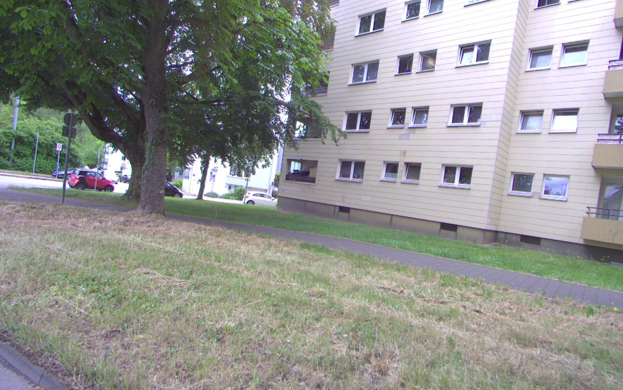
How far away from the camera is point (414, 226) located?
1737 cm

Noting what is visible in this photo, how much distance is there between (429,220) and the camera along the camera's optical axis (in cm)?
1681

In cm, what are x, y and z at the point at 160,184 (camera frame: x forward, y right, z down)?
(976, -393, -25)

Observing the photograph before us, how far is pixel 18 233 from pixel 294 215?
14720mm

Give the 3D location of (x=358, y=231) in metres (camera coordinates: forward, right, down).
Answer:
(15.46, 2.00, 1.48)

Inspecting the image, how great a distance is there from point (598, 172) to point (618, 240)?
8.73 feet

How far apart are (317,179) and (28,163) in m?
35.4

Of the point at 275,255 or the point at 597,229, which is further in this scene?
the point at 597,229

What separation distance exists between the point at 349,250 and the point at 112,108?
15927 mm

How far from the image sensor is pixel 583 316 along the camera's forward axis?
514cm

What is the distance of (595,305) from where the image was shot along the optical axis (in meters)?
5.98

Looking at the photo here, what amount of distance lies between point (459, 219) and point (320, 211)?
841 cm

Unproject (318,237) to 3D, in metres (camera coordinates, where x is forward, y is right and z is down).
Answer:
(11.53, 0.23, 1.30)

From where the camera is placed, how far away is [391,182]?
18417 mm

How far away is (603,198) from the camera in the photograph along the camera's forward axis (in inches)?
562

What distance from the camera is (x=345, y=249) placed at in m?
8.82

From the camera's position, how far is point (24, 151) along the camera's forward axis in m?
40.0

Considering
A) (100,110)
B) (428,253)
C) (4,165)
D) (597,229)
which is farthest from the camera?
(4,165)

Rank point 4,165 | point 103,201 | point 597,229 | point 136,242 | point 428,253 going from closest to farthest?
point 136,242
point 428,253
point 597,229
point 103,201
point 4,165

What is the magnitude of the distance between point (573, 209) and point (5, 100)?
28.5m

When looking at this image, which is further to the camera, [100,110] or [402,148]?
[100,110]

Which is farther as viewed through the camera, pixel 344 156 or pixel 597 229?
pixel 344 156

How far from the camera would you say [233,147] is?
23074mm
